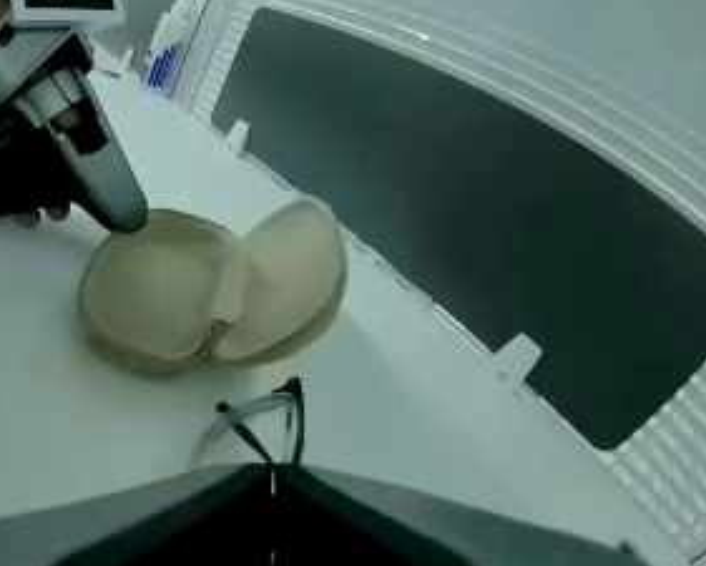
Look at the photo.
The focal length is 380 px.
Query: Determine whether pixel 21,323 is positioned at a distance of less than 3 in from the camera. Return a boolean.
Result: False
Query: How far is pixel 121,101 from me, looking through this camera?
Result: Approx. 54.3 cm
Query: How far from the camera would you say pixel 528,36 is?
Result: Approx. 38.6 cm
